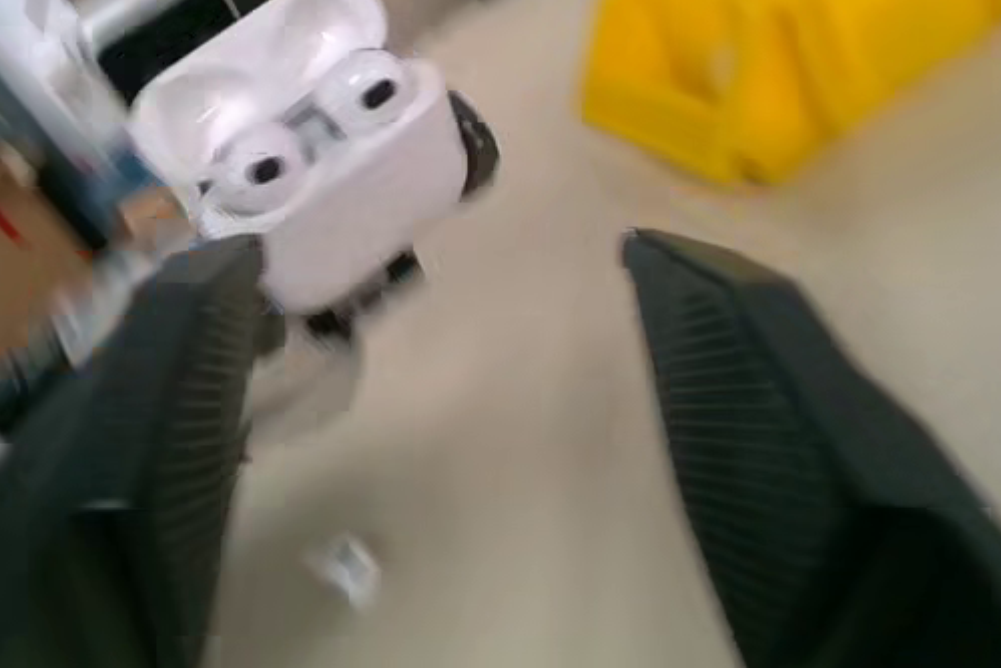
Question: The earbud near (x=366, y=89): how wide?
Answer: 1.9 centimetres

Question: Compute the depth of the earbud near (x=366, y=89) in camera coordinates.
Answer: 16.5 centimetres

